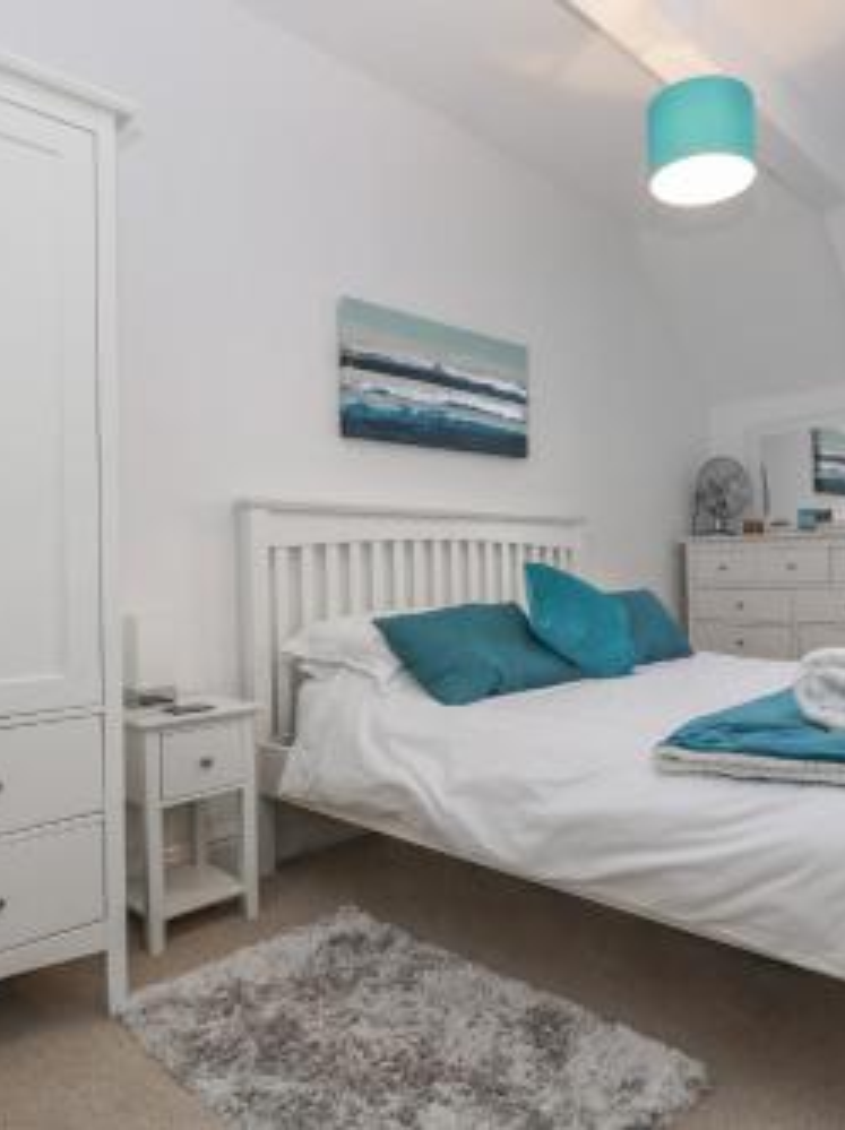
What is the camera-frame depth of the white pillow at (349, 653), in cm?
261.9
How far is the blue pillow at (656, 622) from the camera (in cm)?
322.6
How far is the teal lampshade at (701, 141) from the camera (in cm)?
226.0
